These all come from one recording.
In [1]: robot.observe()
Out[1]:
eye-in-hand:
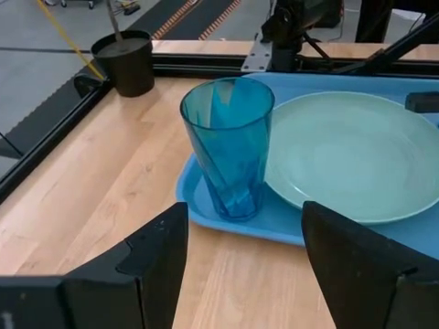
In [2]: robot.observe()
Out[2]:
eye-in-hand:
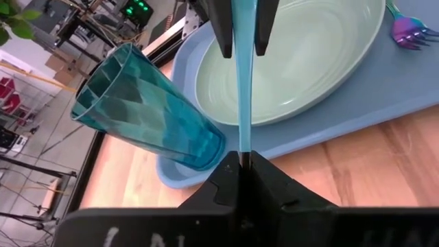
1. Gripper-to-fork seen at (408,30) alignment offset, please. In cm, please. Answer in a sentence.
I'd say 16.6 cm to the right and 6.8 cm up.
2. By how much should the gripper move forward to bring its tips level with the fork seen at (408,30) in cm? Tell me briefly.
Approximately 13.0 cm.
